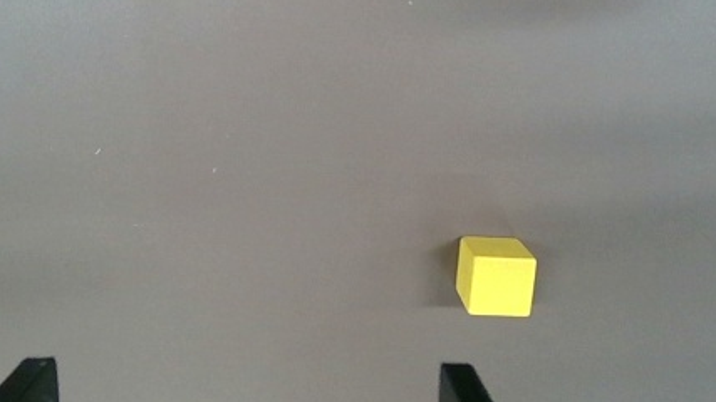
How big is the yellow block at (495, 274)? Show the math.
Actual size ≈ 6.2 cm
Opposite edges: (493, 315), (498, 238)
Size in the image = √((498 − 493)² + (315 − 238)²) = 77 px
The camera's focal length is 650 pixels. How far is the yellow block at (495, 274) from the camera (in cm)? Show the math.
Distance from the camera = focal length × actual size ÷ size in the image = 650 × 6.2 ÷ 77 = 52.3 cm
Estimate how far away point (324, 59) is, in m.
0.524
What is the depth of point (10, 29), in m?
0.527
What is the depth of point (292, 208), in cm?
55.1
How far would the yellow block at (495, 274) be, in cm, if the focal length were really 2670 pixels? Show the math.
Distance from the camera = focal length × actual size ÷ size in the image = 2670 × 6.2 ÷ 77 = 215.0 cm
